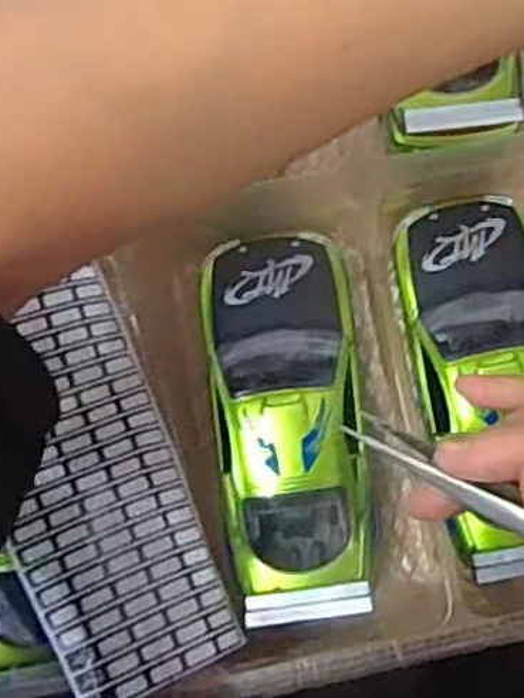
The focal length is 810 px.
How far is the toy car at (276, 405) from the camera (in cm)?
26.9
